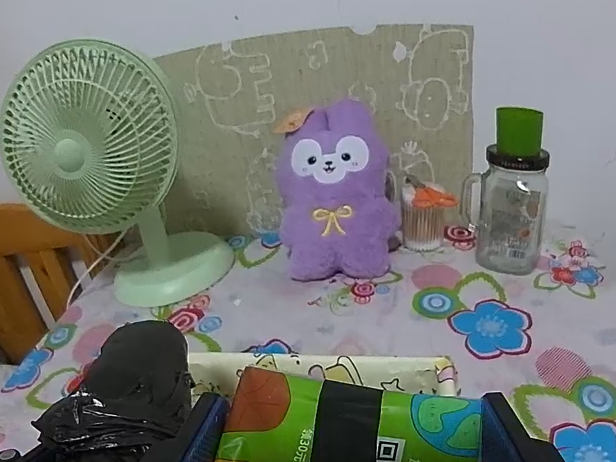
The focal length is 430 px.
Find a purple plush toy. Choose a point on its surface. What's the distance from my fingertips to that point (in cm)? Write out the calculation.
Where the fingertips would meet: at (355, 407), depth ≈ 12.9 cm
Purple plush toy: at (341, 223), depth ≈ 46.7 cm
Ahead = object depth - fingertip depth = 46.7 - 12.9 = 33.8 cm
Right of the fingertips ≈ -1.2 cm
Down from the fingertips ≈ -11.0 cm
Distance = sqrt(ahead^2 + right^2 + down^2) = sqrt(33.8^2 + (-1.2)^2 + (-11.0)^2) = 35.6 cm
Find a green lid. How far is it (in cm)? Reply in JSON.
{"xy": [518, 123], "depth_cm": 39.4}
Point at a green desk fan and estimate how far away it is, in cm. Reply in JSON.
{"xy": [88, 139], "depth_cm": 32.9}
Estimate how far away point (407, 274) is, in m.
0.49
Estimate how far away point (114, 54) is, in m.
0.30
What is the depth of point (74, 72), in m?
0.30
